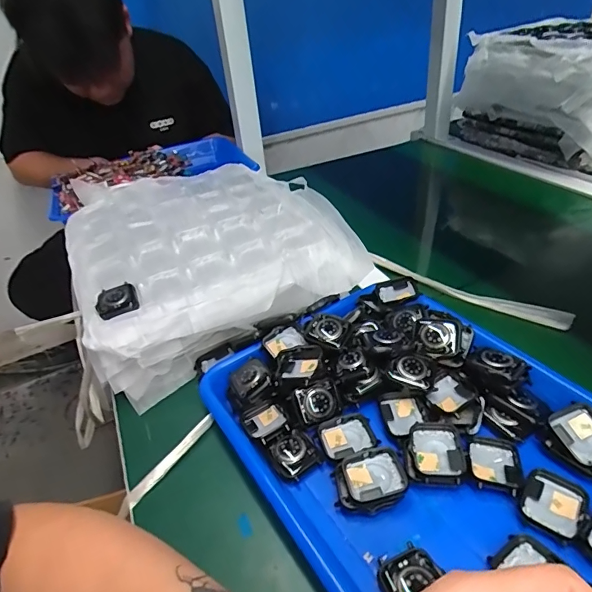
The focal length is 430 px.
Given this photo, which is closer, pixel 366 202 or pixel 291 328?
pixel 291 328

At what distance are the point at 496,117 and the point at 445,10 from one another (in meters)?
0.21

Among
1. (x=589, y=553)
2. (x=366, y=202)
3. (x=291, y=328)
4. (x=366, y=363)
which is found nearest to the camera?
(x=589, y=553)

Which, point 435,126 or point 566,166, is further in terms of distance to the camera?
point 435,126

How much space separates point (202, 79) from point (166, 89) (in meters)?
0.09

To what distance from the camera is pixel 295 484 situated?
0.34 m

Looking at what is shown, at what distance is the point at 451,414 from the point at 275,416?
0.15 meters

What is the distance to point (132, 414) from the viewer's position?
409 mm

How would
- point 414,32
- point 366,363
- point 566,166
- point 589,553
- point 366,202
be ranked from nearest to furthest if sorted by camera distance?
point 589,553, point 366,363, point 566,166, point 366,202, point 414,32

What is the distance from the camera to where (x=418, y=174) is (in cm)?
96.8

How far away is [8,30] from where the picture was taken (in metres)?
0.86

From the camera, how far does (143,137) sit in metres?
1.12

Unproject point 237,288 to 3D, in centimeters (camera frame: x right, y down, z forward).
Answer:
(-5.7, -0.7, 42.1)

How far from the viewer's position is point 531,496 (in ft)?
0.99

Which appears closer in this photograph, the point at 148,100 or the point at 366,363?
the point at 366,363

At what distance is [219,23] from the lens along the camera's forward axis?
2.152 ft

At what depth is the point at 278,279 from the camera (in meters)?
0.42

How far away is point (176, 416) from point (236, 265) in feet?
0.54

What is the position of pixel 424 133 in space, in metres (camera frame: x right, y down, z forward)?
(0.284, -0.358, 0.957)

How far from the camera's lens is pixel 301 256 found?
1.494 feet

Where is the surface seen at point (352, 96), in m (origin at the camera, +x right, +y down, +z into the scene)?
(0.189, -0.665, 1.446)

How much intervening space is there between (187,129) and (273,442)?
0.99 meters

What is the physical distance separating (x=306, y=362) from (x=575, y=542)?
228 millimetres
